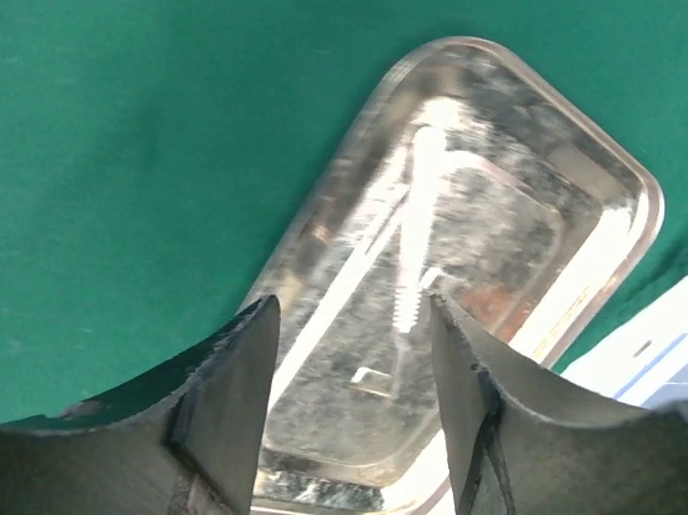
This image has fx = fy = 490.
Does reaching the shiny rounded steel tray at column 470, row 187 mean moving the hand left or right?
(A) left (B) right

(B) right

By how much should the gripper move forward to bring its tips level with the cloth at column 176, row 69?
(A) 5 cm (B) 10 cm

(A) 5 cm

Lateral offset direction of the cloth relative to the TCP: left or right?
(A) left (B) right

(A) left

